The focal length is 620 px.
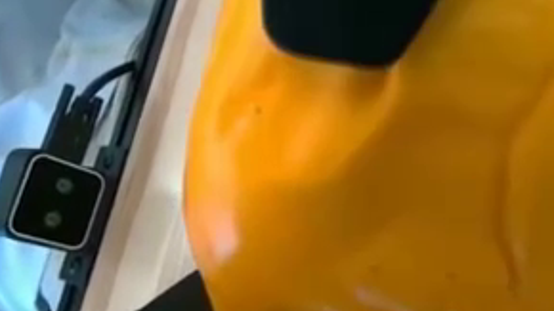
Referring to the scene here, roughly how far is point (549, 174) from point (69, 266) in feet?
1.080

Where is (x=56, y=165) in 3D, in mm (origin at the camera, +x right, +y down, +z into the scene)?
(-111, 5, 324)

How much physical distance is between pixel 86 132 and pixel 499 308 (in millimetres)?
312

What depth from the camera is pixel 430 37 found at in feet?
0.177

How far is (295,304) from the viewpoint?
2.62 inches

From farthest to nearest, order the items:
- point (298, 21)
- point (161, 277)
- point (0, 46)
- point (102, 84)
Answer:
1. point (0, 46)
2. point (102, 84)
3. point (161, 277)
4. point (298, 21)

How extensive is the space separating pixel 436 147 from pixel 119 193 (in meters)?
0.311

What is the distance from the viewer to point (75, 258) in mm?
348

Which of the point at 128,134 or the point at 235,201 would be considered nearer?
the point at 235,201

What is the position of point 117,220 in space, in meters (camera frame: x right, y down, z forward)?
(-0.086, 0.035, 0.344)

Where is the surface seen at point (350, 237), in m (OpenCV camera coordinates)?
(0.008, 0.008, 0.062)

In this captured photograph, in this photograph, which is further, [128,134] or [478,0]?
[128,134]

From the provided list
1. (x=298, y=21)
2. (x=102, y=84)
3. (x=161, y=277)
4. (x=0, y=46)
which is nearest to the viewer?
(x=298, y=21)

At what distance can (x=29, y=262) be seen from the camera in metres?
0.700

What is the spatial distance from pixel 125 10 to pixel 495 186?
710 mm

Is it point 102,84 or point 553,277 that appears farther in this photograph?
point 102,84

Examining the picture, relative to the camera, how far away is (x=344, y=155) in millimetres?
59

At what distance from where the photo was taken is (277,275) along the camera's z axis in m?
0.066

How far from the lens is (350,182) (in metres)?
0.060

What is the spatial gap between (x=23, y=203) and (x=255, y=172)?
0.914ft

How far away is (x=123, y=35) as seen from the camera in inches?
26.89

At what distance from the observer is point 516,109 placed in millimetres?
56

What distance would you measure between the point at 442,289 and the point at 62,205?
0.295 m
